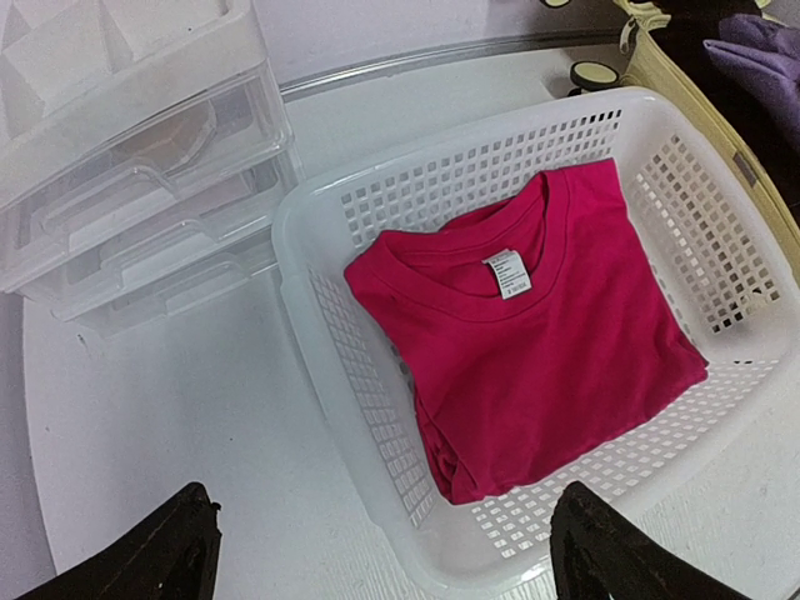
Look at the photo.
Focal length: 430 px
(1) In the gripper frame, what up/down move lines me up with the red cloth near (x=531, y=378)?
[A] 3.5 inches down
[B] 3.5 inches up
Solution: [A] 3.5 inches down
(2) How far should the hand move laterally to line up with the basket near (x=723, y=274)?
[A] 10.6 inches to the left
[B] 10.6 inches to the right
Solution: [B] 10.6 inches to the right
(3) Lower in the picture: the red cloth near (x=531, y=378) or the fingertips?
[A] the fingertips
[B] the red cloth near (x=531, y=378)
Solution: [A] the fingertips
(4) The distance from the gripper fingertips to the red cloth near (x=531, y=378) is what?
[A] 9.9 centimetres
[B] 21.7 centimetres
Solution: [B] 21.7 centimetres
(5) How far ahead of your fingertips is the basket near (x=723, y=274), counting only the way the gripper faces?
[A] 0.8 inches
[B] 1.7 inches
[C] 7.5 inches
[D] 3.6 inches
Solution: [C] 7.5 inches
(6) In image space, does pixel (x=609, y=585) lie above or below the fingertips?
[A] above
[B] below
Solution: [B] below
